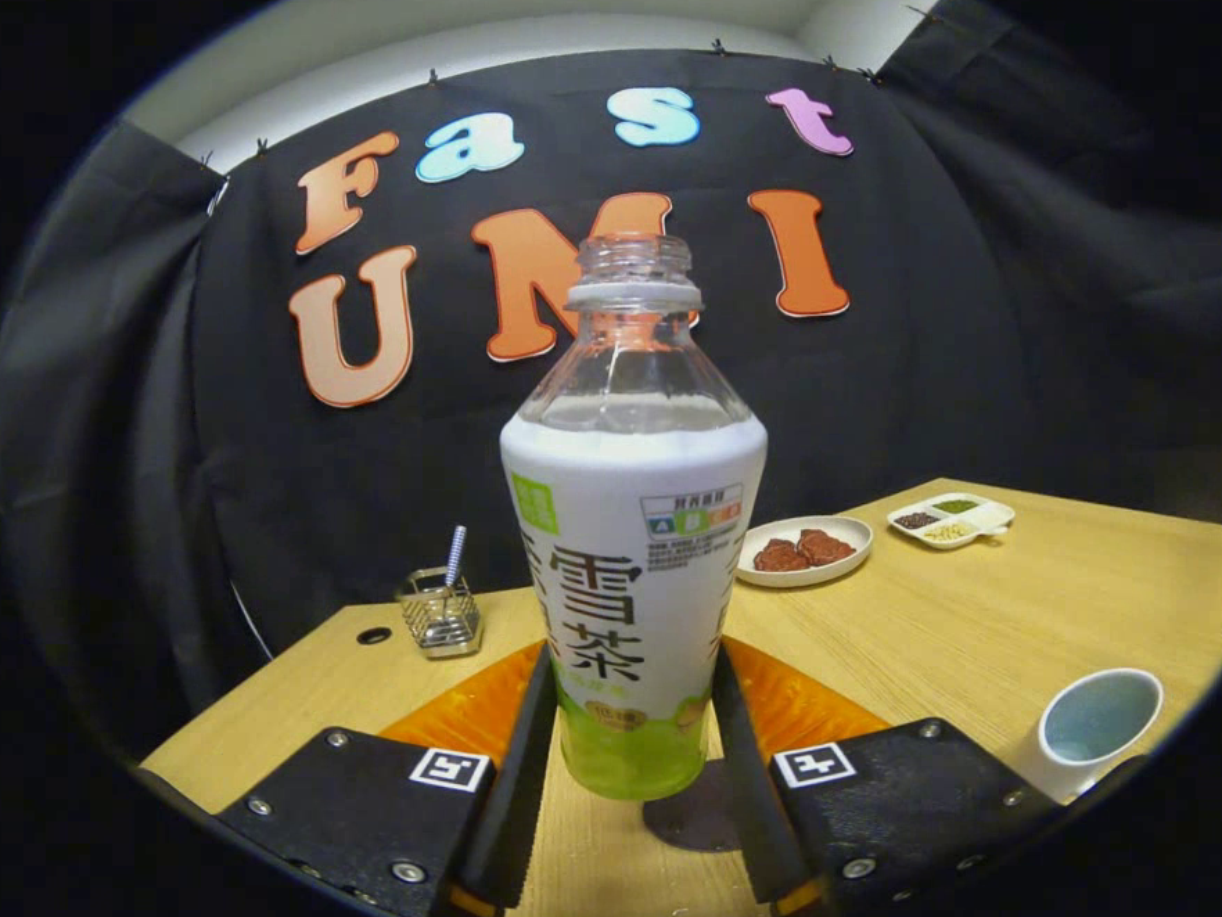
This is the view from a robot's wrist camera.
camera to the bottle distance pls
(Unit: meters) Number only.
0.080
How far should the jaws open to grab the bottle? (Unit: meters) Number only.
0.049
